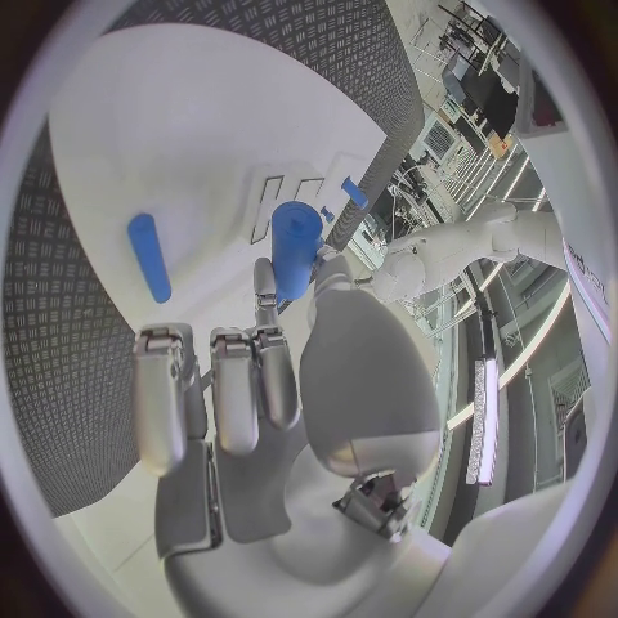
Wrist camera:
[INFO] the blue peg located at 149,258 depth value (centimetres): 6.7
[INFO] sensor-to-spot at 323,146 distance (centimetres): 14.3
[INFO] camera-to-spot at 259,182 distance (centimetres): 11.8
[INFO] which farther the spot at 180,251 vs the spot at 231,268: spot at 231,268
[INFO] the spot at 404,278 distance from lens (centimetres): 30.2
[INFO] depth reading for the spot at 243,161 (centimetres): 9.5
[INFO] sensor-to-spot at 220,229 distance (centimetres): 12.1
[INFO] est. distance the blue peg located at 149,258 to the spot at 180,251 (centimetres): 3.7
